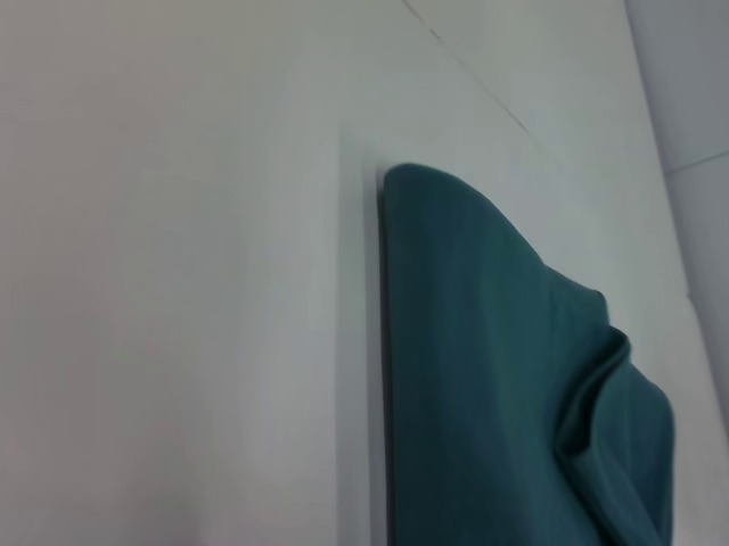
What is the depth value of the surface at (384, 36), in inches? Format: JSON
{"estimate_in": 14.0}
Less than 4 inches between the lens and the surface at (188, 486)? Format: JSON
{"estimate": false}
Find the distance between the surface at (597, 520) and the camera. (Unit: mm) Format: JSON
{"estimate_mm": 382}
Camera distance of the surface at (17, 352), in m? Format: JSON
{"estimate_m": 0.161}
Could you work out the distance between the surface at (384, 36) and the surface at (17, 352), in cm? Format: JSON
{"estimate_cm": 25.8}
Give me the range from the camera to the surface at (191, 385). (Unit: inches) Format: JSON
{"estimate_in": 7.7}
